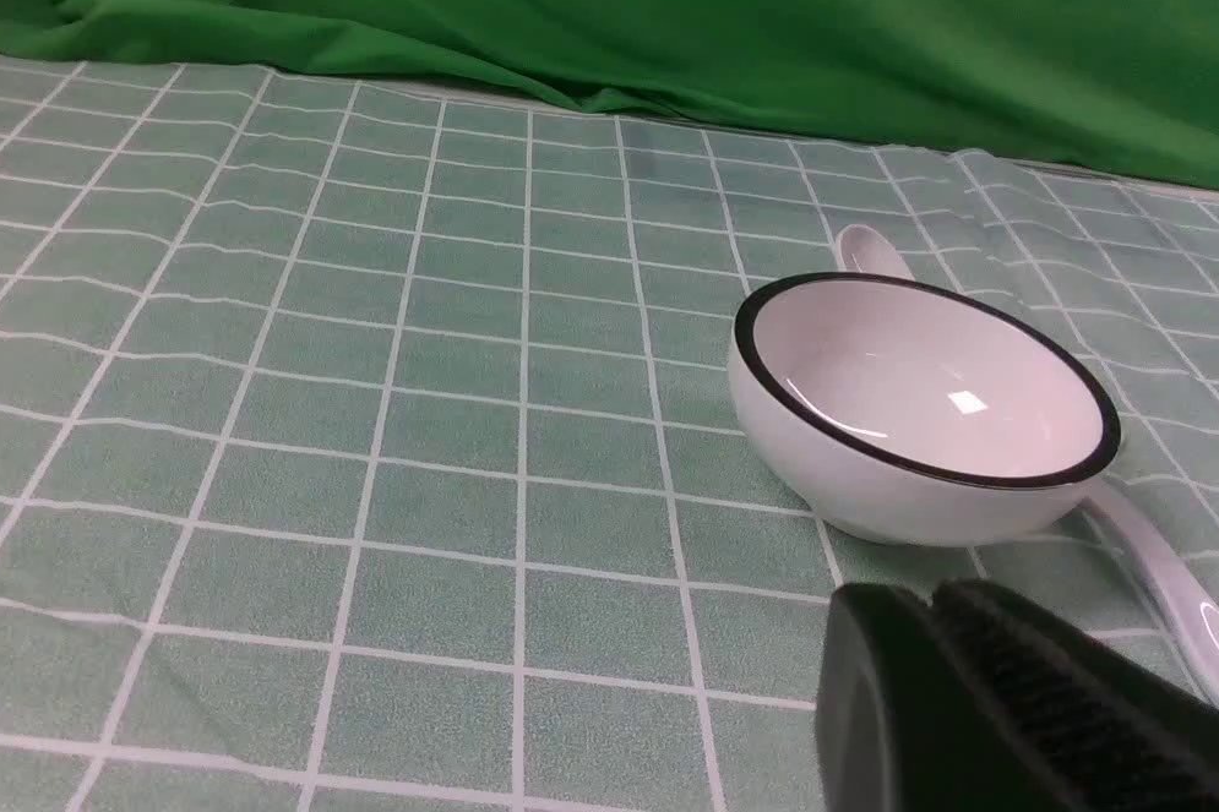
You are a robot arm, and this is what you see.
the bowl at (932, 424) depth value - 14 inches
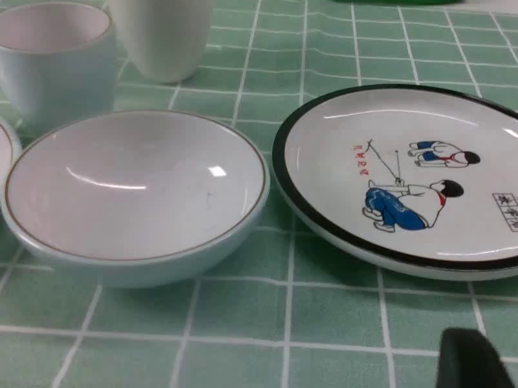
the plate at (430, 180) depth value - 15 inches
